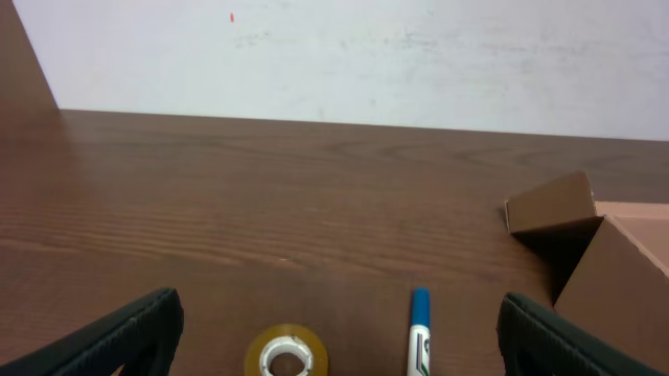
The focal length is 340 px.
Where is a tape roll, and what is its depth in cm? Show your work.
Pixel: (289, 338)
Edge pixels: (248, 349), (325, 349)
Span in the image = 325 − 248 = 77 px
True span ≈ 5.3 cm
Depth = focal length × true span / span in the image = 340 × 5.3 / 77 = 23.4 cm
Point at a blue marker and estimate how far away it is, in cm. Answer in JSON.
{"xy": [419, 330], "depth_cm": 25.0}
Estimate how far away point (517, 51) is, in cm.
51.0
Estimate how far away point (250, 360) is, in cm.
22.5
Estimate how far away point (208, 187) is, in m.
0.428
